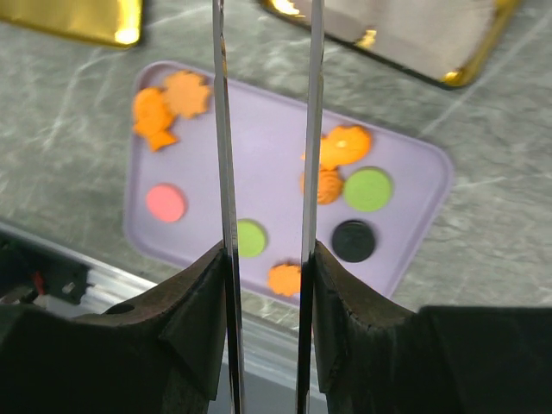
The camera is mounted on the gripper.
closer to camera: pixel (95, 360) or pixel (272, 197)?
Pixel (95, 360).
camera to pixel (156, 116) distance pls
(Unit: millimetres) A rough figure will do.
Around 317 millimetres.
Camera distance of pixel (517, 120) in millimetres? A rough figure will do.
Around 288 millimetres.
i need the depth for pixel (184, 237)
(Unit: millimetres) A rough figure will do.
Around 389 millimetres.
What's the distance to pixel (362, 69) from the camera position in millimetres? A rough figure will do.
Around 291 millimetres.
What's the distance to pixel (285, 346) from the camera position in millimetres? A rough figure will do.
Around 437 millimetres.
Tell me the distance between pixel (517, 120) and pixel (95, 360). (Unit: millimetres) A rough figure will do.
Around 346 millimetres.
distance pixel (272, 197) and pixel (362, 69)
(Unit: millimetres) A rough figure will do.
Around 148 millimetres.
